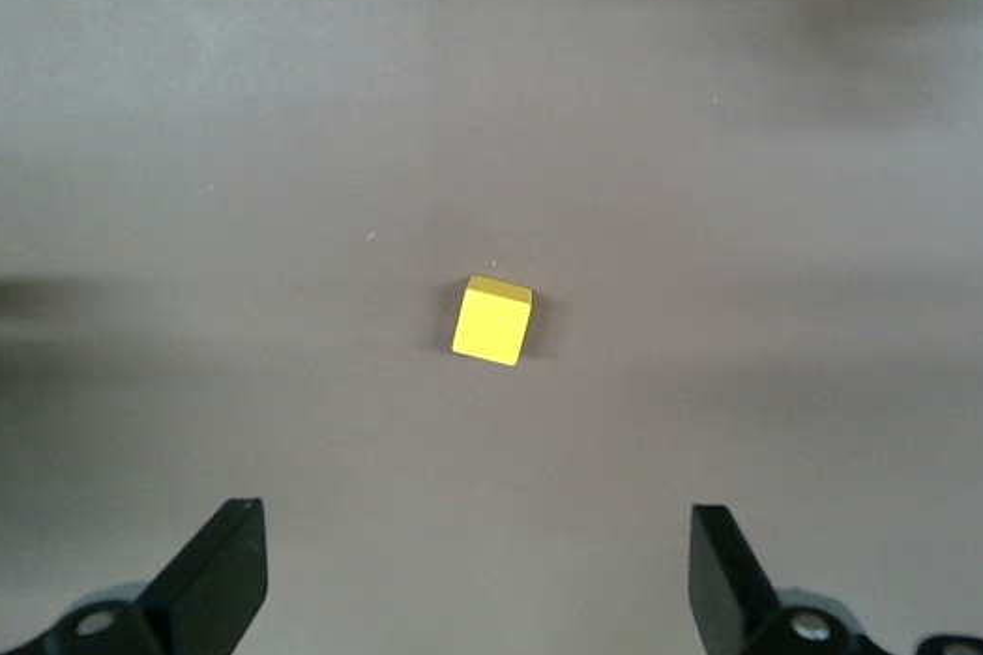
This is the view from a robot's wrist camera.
> Depth estimate for the block, please.
Approx. 53.6 centimeters.
